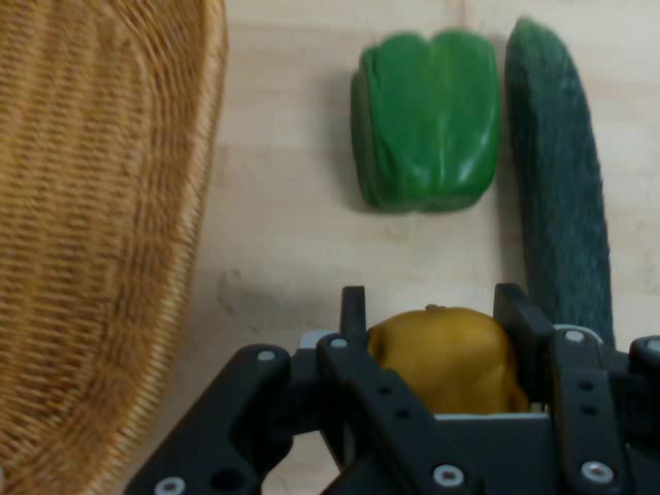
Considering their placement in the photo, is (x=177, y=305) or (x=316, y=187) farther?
(x=316, y=187)

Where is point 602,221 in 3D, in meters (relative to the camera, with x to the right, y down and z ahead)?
(0.133, -0.013, 0.308)

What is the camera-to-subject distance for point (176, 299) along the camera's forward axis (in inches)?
9.43

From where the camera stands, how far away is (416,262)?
323 millimetres

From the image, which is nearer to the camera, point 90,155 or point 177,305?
point 177,305

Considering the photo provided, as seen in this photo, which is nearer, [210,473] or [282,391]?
[210,473]

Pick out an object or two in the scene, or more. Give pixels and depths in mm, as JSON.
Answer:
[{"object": "long dark cucumber", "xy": [561, 195], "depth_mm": 308}, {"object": "wooden cutting board", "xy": [277, 236], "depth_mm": 323}, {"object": "green pepper", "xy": [429, 120], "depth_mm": 283}, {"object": "wicker basket", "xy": [94, 228], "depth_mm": 310}, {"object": "orange-yellow pepper", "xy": [447, 355], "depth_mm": 164}]

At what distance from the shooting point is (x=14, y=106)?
1.075 feet

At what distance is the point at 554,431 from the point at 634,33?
332 millimetres

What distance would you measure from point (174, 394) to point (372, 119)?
0.160 metres

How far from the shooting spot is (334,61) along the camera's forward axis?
35.3 cm

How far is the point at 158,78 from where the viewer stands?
0.328 meters

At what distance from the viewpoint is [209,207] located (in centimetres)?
32.5

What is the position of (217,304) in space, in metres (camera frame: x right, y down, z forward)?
(-0.057, 0.029, 0.311)

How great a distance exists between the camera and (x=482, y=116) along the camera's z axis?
285 mm

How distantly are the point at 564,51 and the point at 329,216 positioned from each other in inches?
5.94

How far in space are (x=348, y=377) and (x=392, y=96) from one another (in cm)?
19.0

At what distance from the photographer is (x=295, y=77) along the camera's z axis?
349 mm
